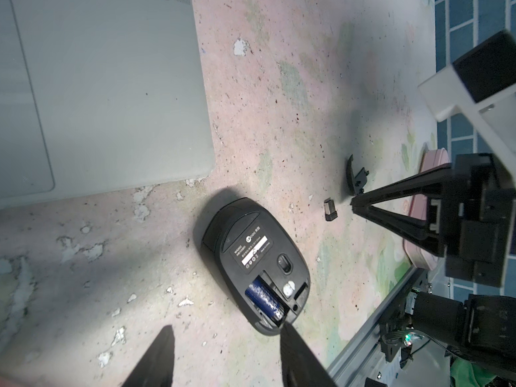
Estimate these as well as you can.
Prompt: Within the frame, could more equal-width items be lined up side by side to the left of the silver-grey laptop near (62, 106) than to its right?
Response: no

Prompt: Picture this frame reflected across its vertical center line. On which side of the silver-grey laptop near (62, 106), left or right, does the blue battery near (261, 296) land?
Response: left

Prompt: If you moved straight from the lens to each object at the same pace, which trip, to the blue battery near (261, 296) or the silver-grey laptop near (62, 106), would be slower?
Response: the blue battery

Prompt: With only the camera's flash as light, would the silver-grey laptop near (62, 106) receive more flash light than the blue battery near (261, 296)?
Response: yes

